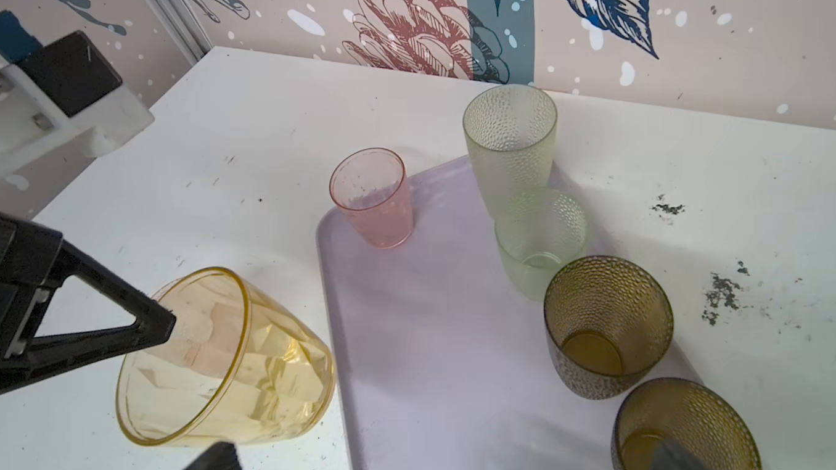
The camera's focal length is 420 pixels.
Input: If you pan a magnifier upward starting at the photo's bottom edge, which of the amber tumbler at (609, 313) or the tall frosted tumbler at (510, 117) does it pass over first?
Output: The amber tumbler
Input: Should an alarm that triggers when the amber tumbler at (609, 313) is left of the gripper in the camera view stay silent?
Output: Yes
